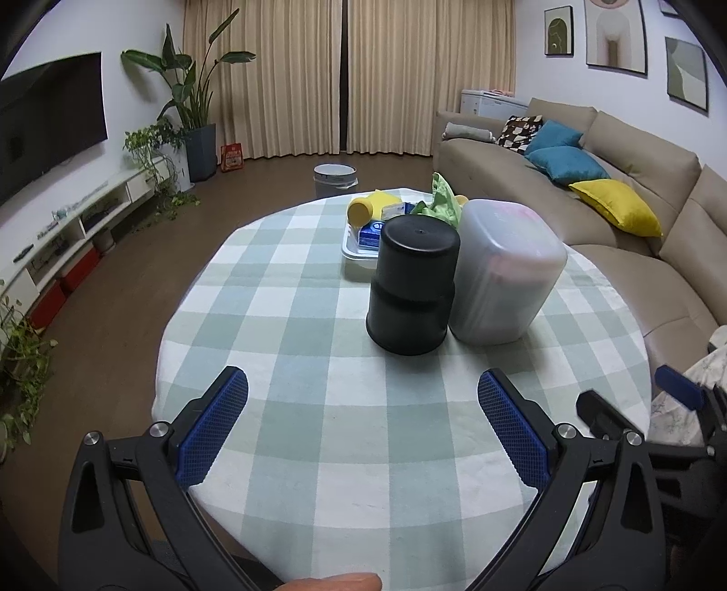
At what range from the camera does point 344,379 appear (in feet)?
0.807

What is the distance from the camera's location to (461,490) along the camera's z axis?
162 millimetres

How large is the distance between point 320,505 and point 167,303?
46.00 inches

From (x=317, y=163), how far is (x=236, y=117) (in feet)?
3.693

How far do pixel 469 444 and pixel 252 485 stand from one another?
17.5 cm

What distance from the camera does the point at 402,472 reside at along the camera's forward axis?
0.178 meters

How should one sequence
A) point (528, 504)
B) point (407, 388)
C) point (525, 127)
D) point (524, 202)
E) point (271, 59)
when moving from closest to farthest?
1. point (528, 504)
2. point (407, 388)
3. point (524, 202)
4. point (525, 127)
5. point (271, 59)

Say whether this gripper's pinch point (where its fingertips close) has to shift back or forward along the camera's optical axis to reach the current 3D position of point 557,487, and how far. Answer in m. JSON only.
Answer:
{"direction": "back", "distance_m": 0.089}

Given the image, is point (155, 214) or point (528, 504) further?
point (155, 214)

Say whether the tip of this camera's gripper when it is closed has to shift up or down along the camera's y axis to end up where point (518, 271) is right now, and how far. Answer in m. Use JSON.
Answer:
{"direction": "up", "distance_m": 0.050}

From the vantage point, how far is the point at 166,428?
63 millimetres

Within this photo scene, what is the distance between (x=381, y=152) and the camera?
2737mm

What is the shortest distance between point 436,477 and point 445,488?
1.2 cm

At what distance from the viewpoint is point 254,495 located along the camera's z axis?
0.517 ft

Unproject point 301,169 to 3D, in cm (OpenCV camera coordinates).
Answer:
(-53.1, -106.6, 227.8)

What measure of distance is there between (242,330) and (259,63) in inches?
118.56

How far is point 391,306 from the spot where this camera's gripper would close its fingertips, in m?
0.116

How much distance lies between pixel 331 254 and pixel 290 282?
0.267ft

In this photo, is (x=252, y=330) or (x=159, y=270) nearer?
(x=252, y=330)

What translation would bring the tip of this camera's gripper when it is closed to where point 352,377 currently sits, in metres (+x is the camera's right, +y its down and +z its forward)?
(-0.007, 0.045, 0.117)

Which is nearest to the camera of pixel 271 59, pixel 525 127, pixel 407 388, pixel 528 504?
pixel 528 504

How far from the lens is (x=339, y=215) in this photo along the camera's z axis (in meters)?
0.505

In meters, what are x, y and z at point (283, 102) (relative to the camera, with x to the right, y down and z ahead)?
(-0.791, -1.909, 2.305)

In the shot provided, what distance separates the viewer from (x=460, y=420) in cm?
21.1

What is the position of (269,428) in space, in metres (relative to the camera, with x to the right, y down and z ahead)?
(-0.076, 0.115, 0.205)

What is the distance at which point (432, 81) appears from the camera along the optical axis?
7.076 ft
